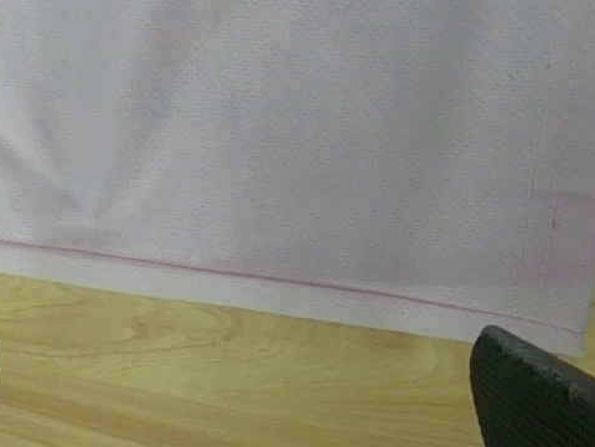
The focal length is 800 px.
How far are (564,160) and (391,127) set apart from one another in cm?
4.4

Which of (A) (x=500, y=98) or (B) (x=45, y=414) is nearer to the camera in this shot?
(A) (x=500, y=98)

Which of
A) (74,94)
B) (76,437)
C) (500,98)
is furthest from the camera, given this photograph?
(76,437)

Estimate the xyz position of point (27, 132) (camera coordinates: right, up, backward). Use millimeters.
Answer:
(-80, 27, -232)

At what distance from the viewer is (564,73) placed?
0.653ft

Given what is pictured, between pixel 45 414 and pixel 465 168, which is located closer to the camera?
pixel 465 168

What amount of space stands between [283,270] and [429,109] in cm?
5.9

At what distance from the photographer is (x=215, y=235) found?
0.744ft

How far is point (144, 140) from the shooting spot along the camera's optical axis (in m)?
0.225

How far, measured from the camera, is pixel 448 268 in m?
0.215

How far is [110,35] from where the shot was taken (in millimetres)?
220

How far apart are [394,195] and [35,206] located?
10.7cm

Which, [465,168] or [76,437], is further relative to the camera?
[76,437]

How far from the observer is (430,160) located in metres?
0.210

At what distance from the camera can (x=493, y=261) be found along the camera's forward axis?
8.36 inches

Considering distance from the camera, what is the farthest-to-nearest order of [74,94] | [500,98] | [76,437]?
[76,437] → [74,94] → [500,98]

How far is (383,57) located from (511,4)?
0.107ft

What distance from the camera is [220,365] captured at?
23.6 cm

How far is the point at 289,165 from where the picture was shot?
21.8cm

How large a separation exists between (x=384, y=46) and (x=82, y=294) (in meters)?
0.115

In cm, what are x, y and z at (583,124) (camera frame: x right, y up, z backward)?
(6.9, 2.4, -20.1)

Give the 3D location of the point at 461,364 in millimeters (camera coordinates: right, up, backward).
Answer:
(44, -39, -221)

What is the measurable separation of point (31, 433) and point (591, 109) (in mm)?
194
